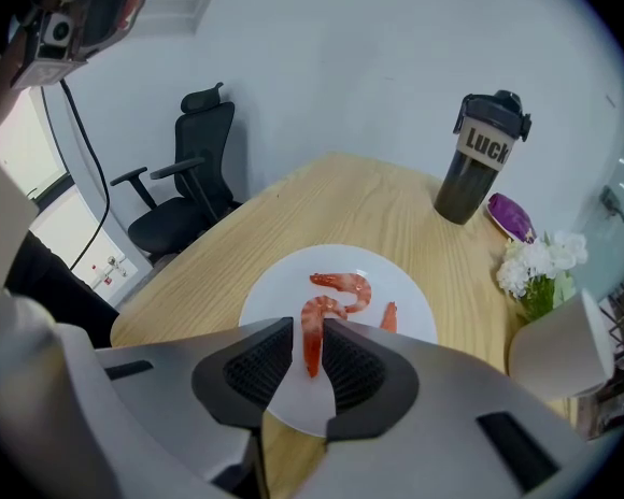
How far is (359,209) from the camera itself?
0.24 meters

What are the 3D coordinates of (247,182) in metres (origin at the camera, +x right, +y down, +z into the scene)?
(-0.518, -0.541, 1.200)

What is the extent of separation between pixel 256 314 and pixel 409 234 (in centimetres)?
20.9

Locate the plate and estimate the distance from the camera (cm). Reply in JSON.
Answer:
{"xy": [280, 296], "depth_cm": 14.0}

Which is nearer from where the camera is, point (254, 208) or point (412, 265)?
point (412, 265)

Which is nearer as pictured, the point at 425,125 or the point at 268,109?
the point at 425,125

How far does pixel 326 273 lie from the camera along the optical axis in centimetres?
15.6

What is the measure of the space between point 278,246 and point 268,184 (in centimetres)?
106.3

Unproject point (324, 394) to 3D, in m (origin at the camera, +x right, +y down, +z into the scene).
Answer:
(0.009, 0.107, 0.098)

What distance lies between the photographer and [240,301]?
14.4cm

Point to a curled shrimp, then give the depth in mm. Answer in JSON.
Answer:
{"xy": [345, 285], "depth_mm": 149}

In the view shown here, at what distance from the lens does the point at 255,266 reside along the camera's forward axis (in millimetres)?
172

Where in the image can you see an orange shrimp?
[311,343]

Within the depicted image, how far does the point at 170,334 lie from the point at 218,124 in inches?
44.07

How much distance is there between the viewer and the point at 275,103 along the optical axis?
0.69 metres

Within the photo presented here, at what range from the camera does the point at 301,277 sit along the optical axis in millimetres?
153

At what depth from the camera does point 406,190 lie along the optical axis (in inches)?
11.39

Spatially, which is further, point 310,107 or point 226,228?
point 310,107

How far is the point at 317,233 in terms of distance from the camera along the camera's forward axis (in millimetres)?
205
